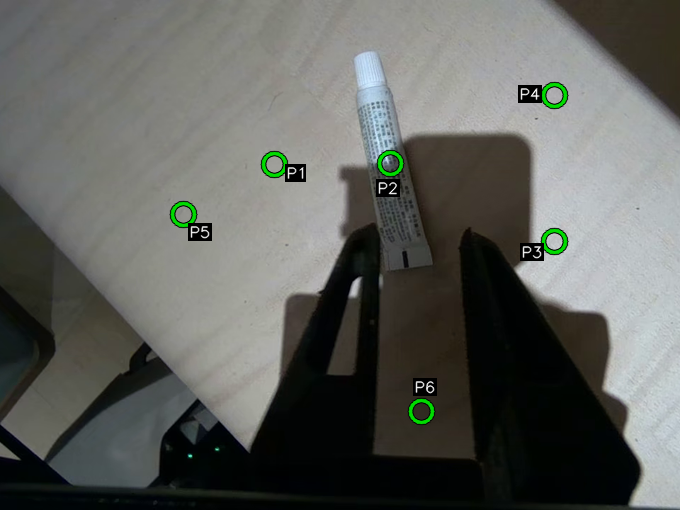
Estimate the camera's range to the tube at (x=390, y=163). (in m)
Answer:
~0.157 metres
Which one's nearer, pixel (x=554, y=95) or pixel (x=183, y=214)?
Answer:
pixel (x=554, y=95)
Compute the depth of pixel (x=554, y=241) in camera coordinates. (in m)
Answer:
~0.151 metres
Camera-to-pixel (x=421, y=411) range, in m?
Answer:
~0.163 metres
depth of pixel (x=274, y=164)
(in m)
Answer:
~0.171 metres
